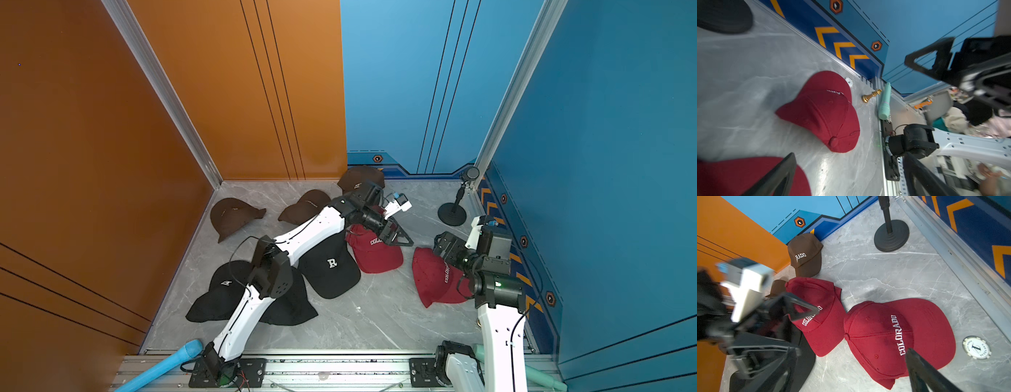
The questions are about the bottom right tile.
### Depth reading at the poker chip at (x=976, y=347) (millimeters)?
approximately 222 millimetres

### Depth reading at pixel (x=848, y=229) (millimeters)?
approximately 494 millimetres

### Depth reading at pixel (x=857, y=207) (millimeters)?
approximately 504 millimetres

### Depth reading at pixel (x=959, y=308) (millimeters)?
approximately 253 millimetres

### Depth reading at pixel (x=947, y=314) (millimeters)?
approximately 259 millimetres

### Depth reading at pixel (x=975, y=374) (millimeters)?
approximately 214 millimetres

### depth from camera for pixel (x=793, y=284)
Report lengths in millimeters.
approximately 330 millimetres

